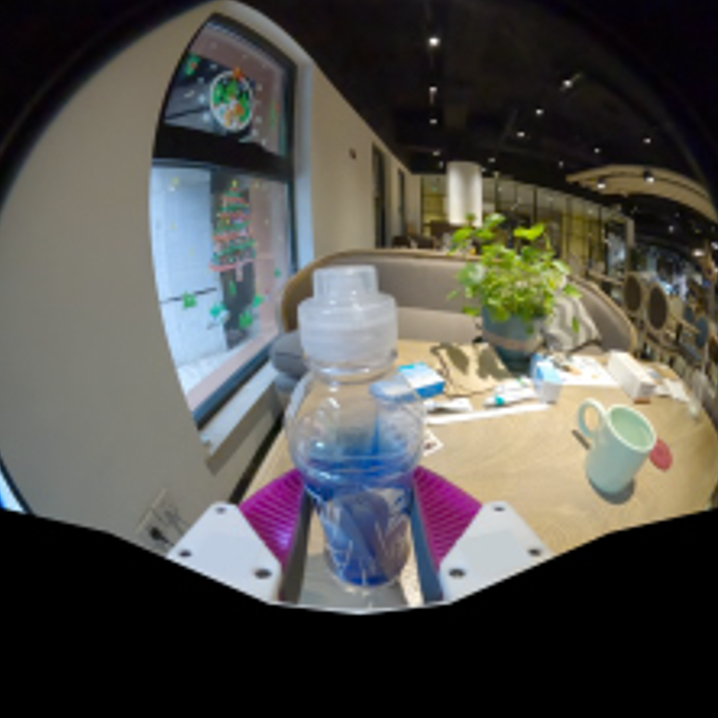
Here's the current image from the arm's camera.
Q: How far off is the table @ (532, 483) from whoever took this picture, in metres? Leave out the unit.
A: 0.27
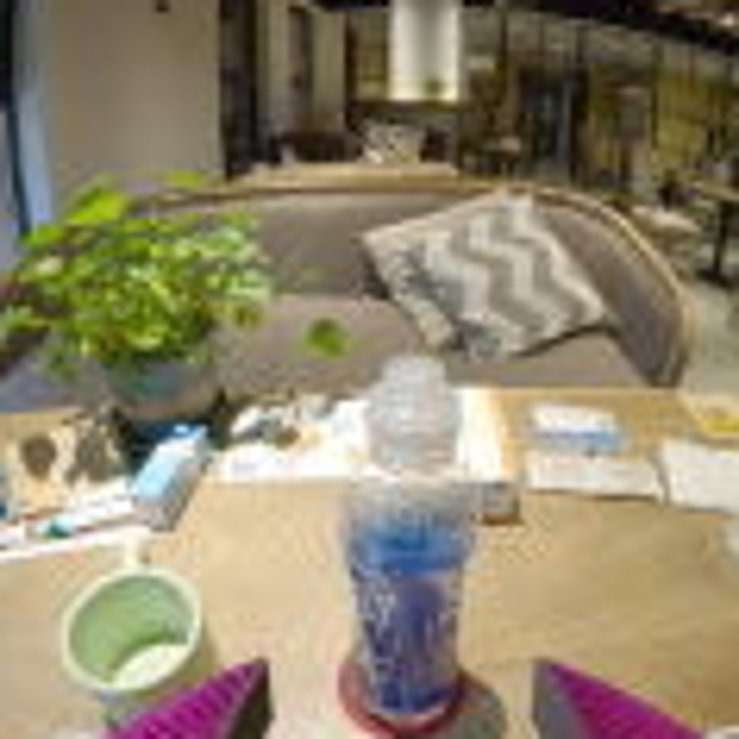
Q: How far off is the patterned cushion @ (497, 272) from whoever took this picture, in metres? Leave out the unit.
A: 1.29
